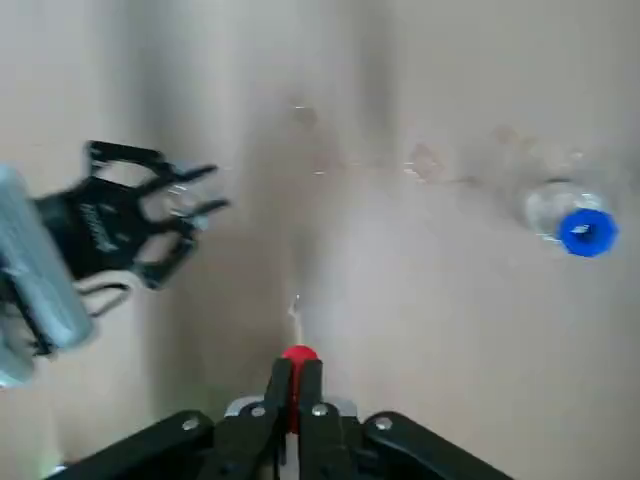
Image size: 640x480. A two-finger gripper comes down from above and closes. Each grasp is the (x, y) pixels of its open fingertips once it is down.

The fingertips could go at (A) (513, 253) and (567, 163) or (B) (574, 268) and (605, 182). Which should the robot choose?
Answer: B

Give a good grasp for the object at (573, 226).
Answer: [[539, 245], [602, 191]]

